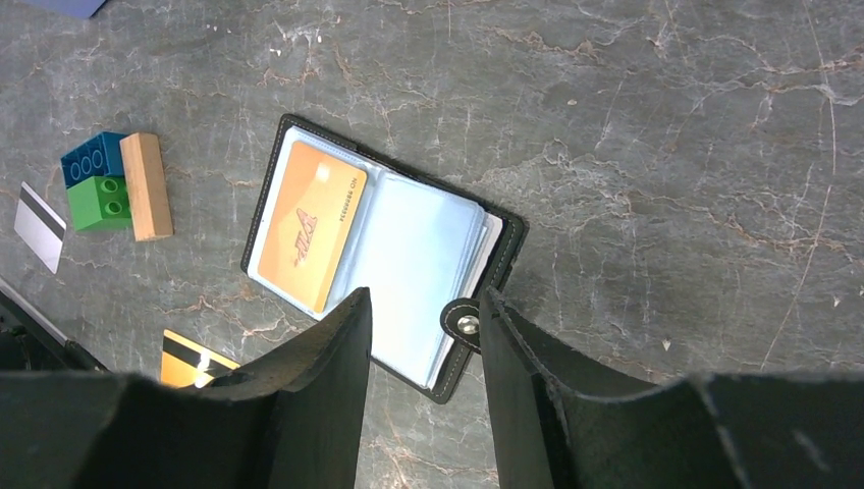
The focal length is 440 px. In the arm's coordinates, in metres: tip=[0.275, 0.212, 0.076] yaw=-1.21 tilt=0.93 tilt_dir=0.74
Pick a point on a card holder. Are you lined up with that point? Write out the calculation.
Card holder: at (514, 229)
Going straight down, the gripper lands at: (484, 276)
Offset right in the picture ~ 0.012 m
Offset up in the picture ~ 0.022 m
Picture right, in the arm's axes = (cos(yaw), sin(yaw)) = (cos(-1.21), sin(-1.21)) = (0.353, -0.936)
Picture up, in the arm's axes = (-sin(yaw), cos(yaw)) = (0.936, 0.353)
Move = offset right * picture right + offset up * picture up = 0.012 * (0.353, -0.936) + 0.022 * (0.936, 0.353) = (0.025, -0.003) m
New position = tip + move = (0.275, 0.212) + (0.025, -0.003) = (0.300, 0.209) m
Length of the move = sqrt(0.025**2 + (-0.003)**2) = 0.025 m
Lined up (within 0.02 m)? 0.025 >= 0.02, so no
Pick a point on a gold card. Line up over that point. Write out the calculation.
Gold card: at (322, 182)
Going straight down, the gripper lands at: (484, 276)
Offset right in the picture ~ -0.094 m
Offset up in the picture ~ 0.047 m
Picture right, in the arm's axes = (cos(yaw), sin(yaw)) = (cos(-1.21), sin(-1.21)) = (0.353, -0.936)
Picture up, in the arm's axes = (-sin(yaw), cos(yaw)) = (0.936, 0.353)
Move = offset right * picture right + offset up * picture up = -0.094 * (0.353, -0.936) + 0.047 * (0.936, 0.353) = (0.011, 0.105) m
New position = tip + move = (0.275, 0.212) + (0.011, 0.105) = (0.286, 0.317) m
Length of the move = sqrt(0.011**2 + 0.105**2) = 0.106 m
Lined up already (within 0.02 m)? 0.106 >= 0.02, so no
